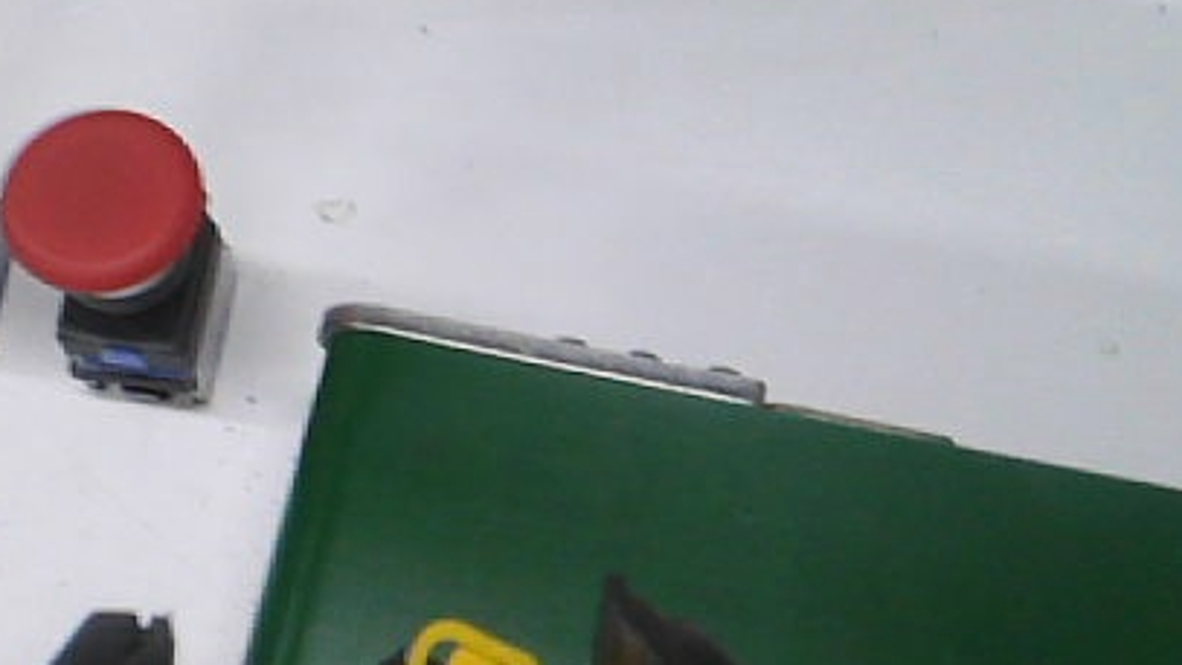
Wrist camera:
Prompt: Which side of the red button located at (x=106, y=198) would you tap to send it toward the middle of the picture, left or right?
Response: Left.

Prompt: To keep the red button located at (x=106, y=198) in view, which half of the photo should you cover, the right or left?
Response: Right.

